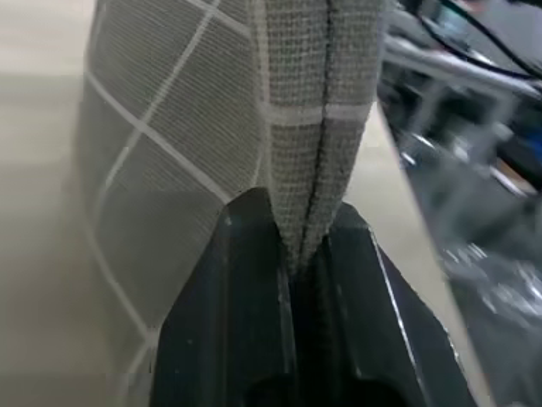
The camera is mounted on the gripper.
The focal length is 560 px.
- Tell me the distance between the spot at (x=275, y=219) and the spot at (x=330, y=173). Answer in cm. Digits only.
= 0.9
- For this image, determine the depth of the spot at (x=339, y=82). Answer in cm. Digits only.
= 6.8
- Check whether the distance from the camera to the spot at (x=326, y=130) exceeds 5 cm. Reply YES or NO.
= YES
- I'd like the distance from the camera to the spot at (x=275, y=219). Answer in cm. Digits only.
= 7.1
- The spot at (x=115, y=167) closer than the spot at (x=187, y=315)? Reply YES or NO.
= NO
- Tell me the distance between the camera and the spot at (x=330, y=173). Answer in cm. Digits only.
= 7.0
